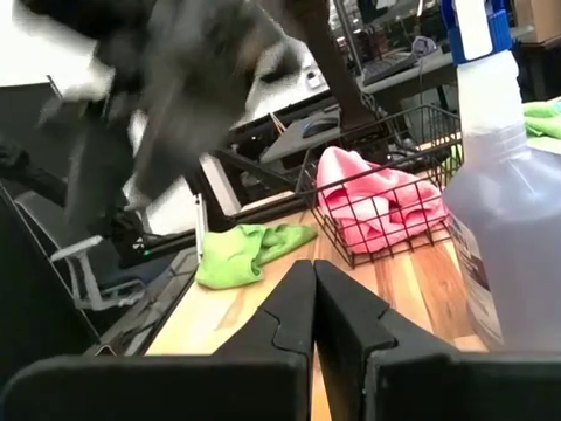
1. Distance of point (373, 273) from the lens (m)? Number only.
0.469
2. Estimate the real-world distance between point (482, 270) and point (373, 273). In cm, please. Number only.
21.2
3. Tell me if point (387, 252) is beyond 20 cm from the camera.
yes
